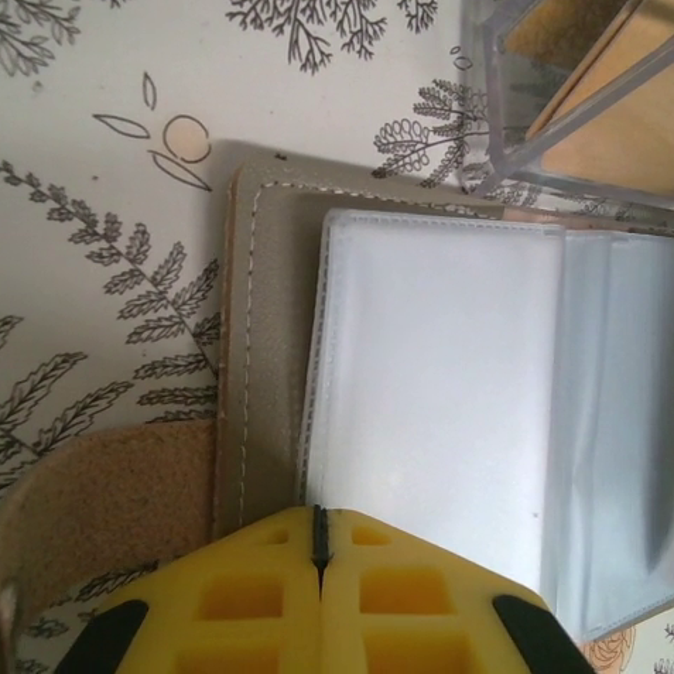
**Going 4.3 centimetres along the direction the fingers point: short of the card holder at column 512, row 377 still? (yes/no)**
No.

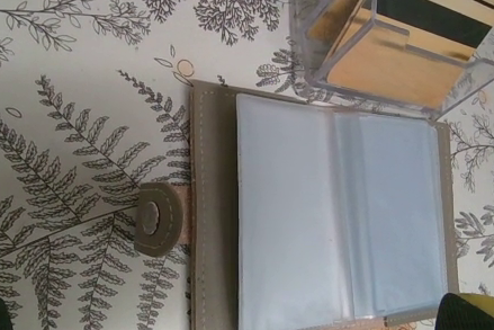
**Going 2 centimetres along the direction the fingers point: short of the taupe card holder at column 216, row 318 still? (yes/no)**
Yes.

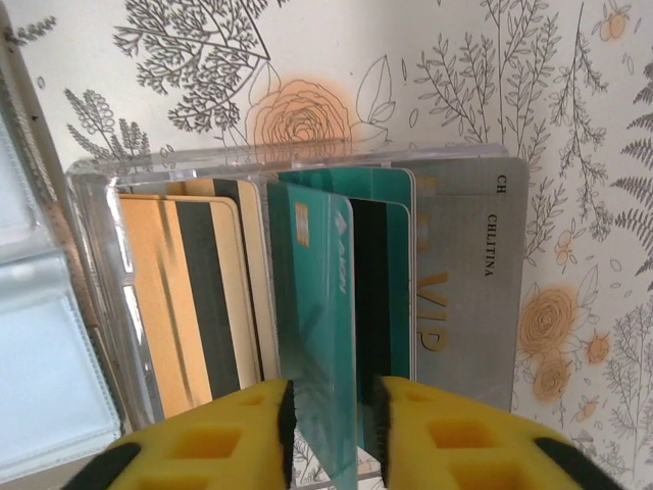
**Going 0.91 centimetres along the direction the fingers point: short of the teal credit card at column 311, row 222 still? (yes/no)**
Yes.

